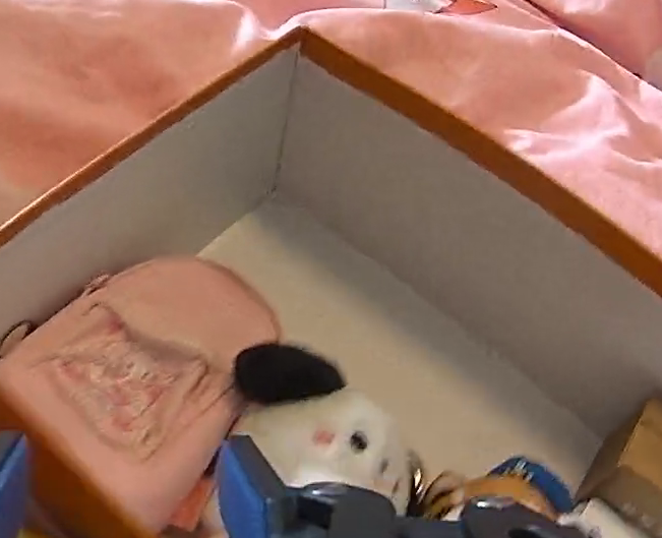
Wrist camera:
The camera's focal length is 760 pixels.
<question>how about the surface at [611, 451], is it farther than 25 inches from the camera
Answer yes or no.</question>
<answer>No.</answer>
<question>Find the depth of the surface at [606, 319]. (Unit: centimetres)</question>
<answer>33.5 centimetres.</answer>
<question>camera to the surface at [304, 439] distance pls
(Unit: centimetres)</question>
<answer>26.8 centimetres.</answer>
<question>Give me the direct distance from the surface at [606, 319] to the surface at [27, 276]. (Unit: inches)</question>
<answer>9.9 inches.</answer>
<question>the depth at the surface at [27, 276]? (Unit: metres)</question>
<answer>0.272 metres.</answer>
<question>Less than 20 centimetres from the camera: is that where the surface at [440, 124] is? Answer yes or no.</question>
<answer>No.</answer>
